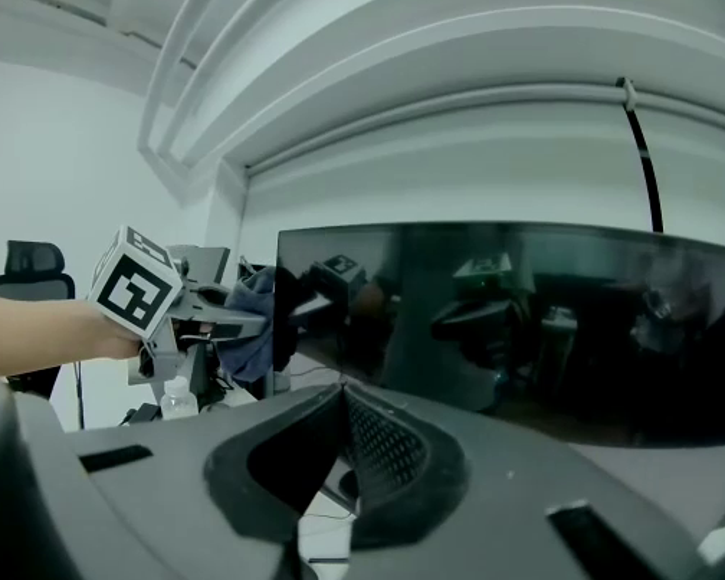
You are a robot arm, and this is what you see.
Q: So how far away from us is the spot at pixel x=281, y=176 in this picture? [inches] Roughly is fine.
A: 39 in
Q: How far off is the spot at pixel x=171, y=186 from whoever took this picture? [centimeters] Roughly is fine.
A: 131 cm
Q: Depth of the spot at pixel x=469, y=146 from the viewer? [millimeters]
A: 520 mm
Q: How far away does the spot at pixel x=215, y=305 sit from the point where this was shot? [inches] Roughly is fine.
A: 8 in
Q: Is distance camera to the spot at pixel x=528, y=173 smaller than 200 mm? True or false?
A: false
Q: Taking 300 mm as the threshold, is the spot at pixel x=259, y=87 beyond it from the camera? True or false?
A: true
